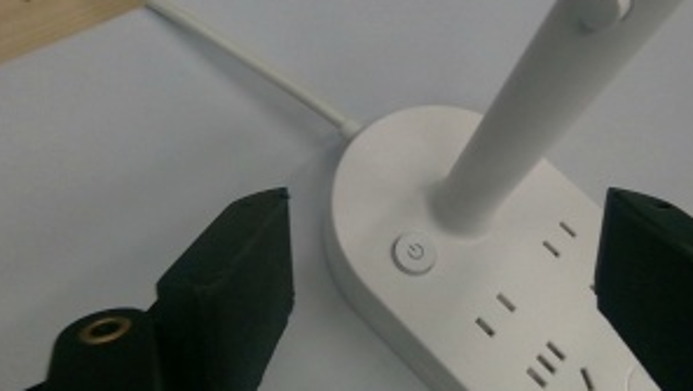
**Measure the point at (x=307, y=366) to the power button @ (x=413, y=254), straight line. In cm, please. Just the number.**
5.8

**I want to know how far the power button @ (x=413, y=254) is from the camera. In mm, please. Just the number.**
184

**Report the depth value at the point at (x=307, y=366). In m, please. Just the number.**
0.193

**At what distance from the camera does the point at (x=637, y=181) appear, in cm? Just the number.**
25.1

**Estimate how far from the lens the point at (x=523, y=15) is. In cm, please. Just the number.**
29.6

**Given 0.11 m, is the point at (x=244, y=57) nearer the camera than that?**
No

